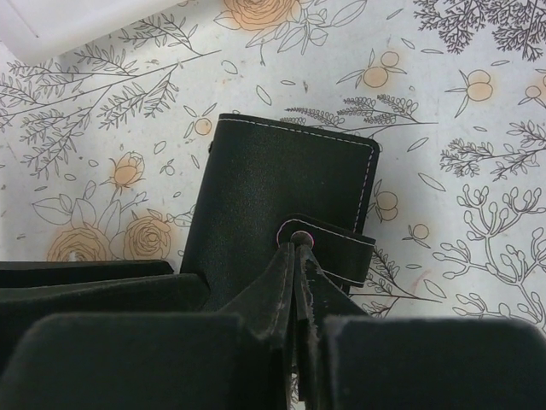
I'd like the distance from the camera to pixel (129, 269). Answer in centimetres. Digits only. 17.0
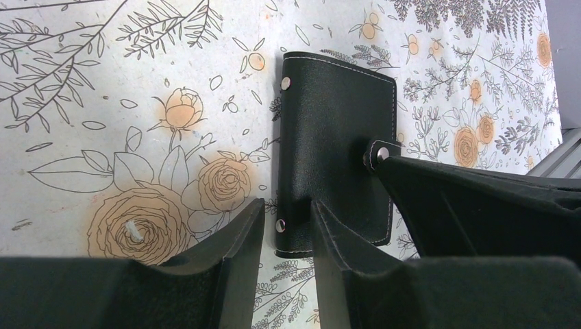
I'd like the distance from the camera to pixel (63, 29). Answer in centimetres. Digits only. 10.9
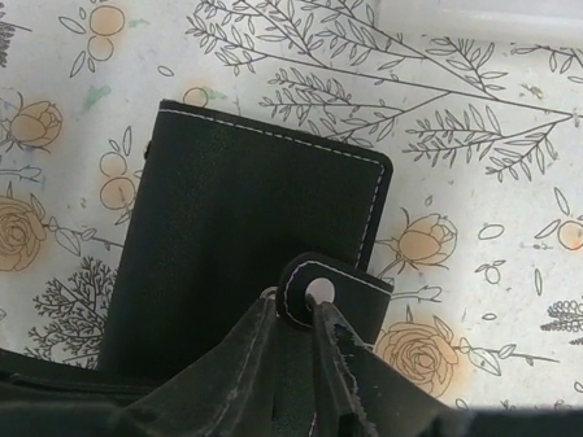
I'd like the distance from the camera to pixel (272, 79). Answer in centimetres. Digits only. 19.1
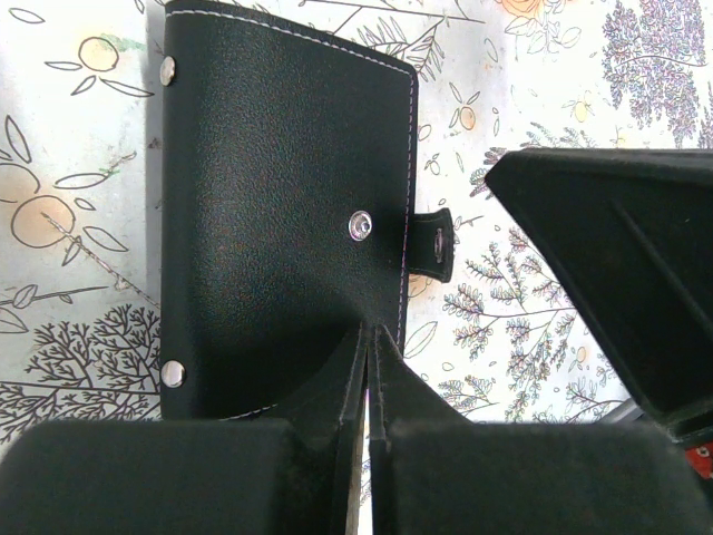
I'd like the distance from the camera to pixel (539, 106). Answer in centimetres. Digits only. 22.1
